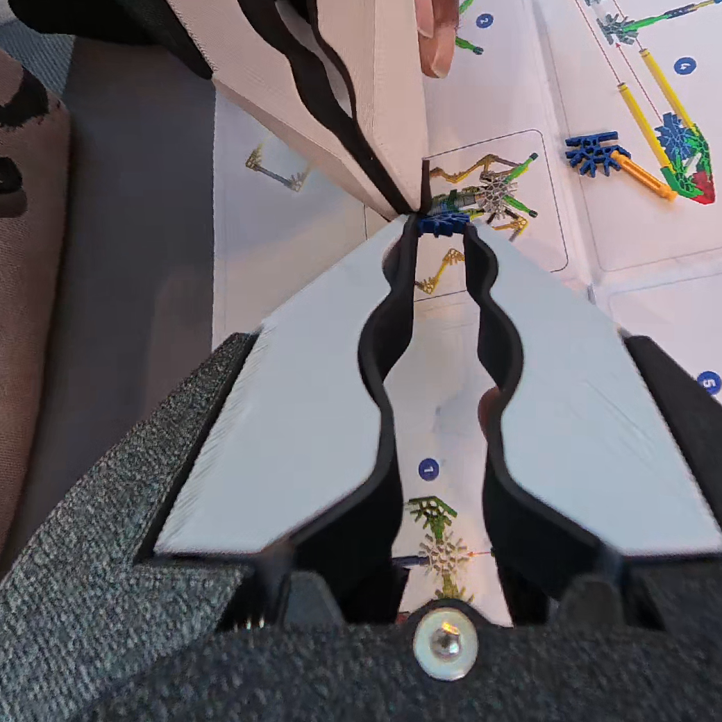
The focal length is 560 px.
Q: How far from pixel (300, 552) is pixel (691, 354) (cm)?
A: approx. 13.6 cm
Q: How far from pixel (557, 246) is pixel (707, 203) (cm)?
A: approx. 4.8 cm
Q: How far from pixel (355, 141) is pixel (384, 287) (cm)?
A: approx. 5.5 cm
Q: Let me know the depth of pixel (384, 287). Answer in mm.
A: approx. 107 mm
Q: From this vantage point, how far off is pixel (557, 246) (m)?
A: approx. 0.175 m
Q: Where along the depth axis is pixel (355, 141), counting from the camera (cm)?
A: approx. 14.1 cm
